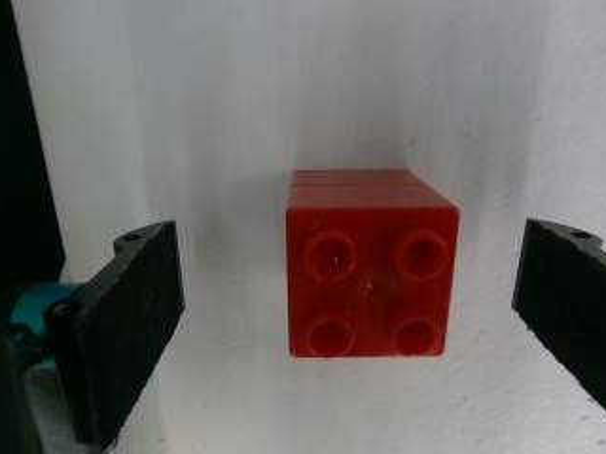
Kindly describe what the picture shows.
A red toy building brick with four round studs rests on a pale surface between two black gripper fingers.
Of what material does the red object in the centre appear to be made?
Glossy plastic
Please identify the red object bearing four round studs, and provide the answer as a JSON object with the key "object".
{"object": "toy building brick"}
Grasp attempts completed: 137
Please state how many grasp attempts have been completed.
137 grasp attempts
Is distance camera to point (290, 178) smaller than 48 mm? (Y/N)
N
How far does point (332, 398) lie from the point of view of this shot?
134 mm
